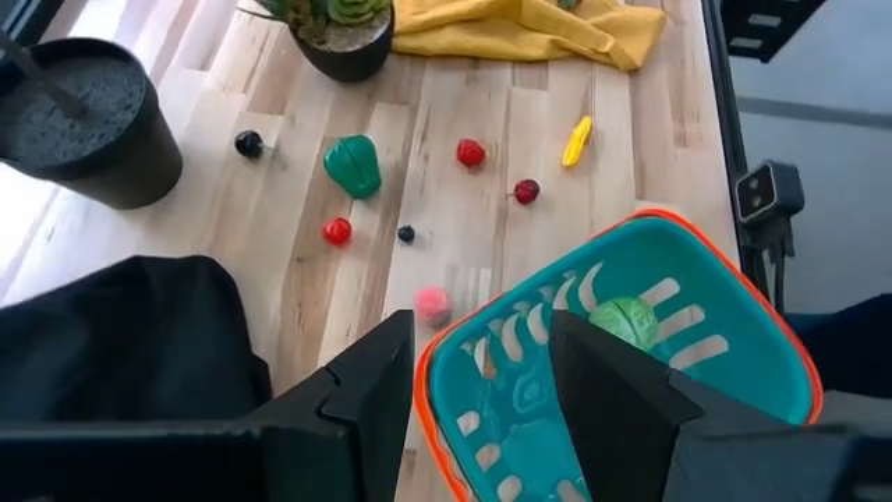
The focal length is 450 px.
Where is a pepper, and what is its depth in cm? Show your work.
Pixel: (351, 158)
Edges: (335, 144), (379, 187)
Span in pixels = sqrt((379 - 335)^2 + (187 - 144)^2) = 62 px
Physical span ≈ 5.2 cm
Depth = focal length * physical span / span in pixels = 450 * 5.2 / 62 = 37.7 cm
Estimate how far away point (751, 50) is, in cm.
75.1
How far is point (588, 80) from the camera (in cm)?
48.9
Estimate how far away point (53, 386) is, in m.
0.303
